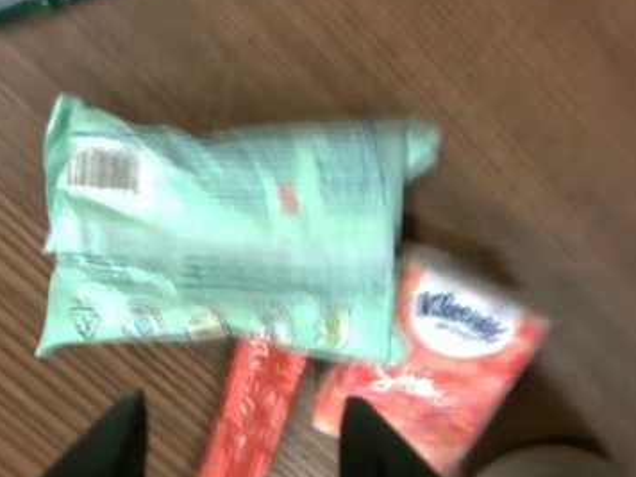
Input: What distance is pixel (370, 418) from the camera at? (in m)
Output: roughly 0.085 meters
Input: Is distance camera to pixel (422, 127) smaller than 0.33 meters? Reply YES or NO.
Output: YES
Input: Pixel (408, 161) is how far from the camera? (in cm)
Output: roughly 18.6 centimeters
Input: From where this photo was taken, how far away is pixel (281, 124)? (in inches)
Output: roughly 7.7 inches
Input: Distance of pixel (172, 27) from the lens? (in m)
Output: roughly 0.182 meters
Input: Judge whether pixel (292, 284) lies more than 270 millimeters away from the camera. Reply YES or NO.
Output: NO
